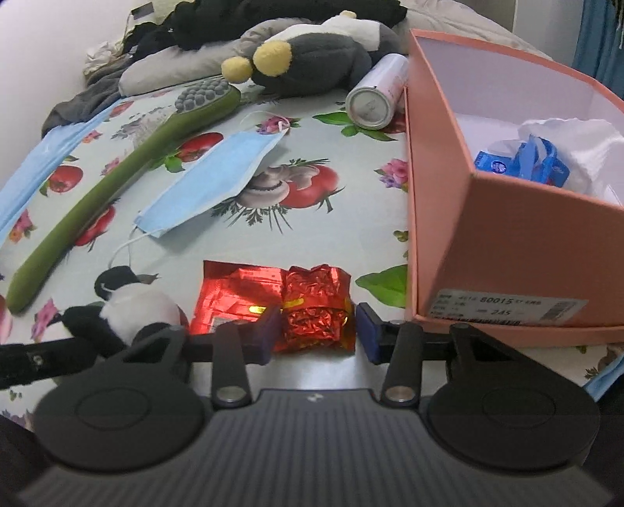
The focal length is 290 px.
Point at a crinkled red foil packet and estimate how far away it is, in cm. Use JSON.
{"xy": [312, 312], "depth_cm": 15.6}
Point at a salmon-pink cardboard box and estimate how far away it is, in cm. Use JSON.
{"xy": [507, 242], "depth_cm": 8.7}
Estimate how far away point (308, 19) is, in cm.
49.9
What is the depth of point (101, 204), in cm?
27.4
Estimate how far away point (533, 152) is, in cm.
17.2
